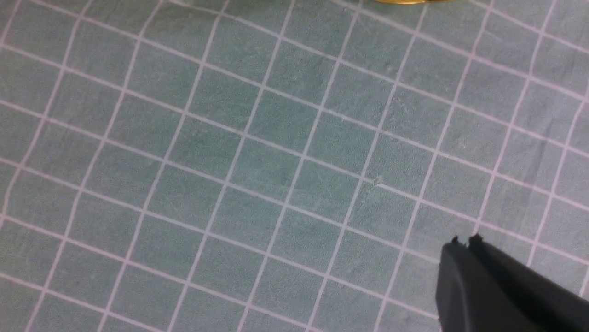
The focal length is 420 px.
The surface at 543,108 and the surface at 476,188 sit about 0.08 meters from each other.
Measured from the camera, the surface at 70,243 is 0.31 meters away.
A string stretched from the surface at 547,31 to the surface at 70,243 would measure 0.41 meters.
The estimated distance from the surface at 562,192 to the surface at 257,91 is 0.25 meters.
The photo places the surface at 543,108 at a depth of 0.34 meters.
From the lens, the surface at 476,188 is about 0.33 meters away.
